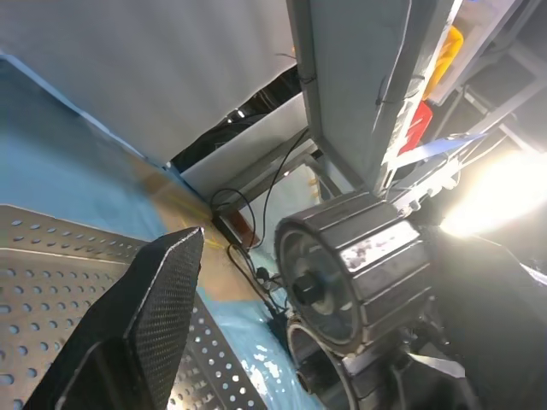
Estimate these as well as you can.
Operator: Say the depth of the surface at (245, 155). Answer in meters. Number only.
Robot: 1.005
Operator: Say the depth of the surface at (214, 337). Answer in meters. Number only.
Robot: 0.380
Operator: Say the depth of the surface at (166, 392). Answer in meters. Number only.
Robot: 0.074
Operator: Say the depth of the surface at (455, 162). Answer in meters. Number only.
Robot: 1.134
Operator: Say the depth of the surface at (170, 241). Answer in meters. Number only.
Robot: 0.086
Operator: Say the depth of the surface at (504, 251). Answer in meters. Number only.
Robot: 0.077
